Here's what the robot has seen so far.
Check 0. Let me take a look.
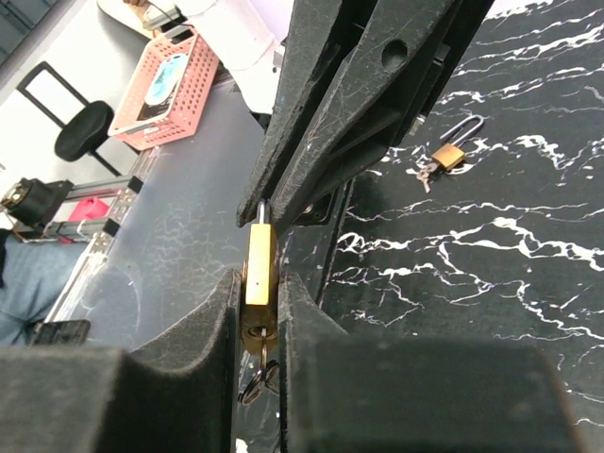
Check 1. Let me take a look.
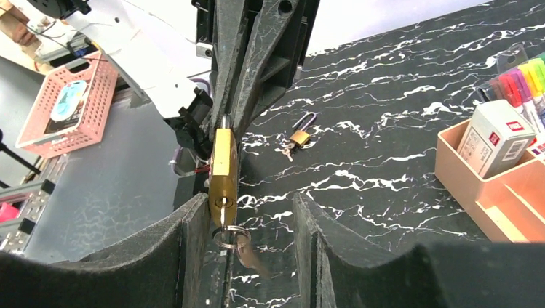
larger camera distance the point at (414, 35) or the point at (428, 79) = point at (414, 35)
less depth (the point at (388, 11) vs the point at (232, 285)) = point at (232, 285)
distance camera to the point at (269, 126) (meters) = 0.64
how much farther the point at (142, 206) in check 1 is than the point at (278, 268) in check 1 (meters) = 0.17
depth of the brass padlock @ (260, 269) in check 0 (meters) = 0.13
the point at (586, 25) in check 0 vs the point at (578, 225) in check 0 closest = point at (578, 225) in check 0
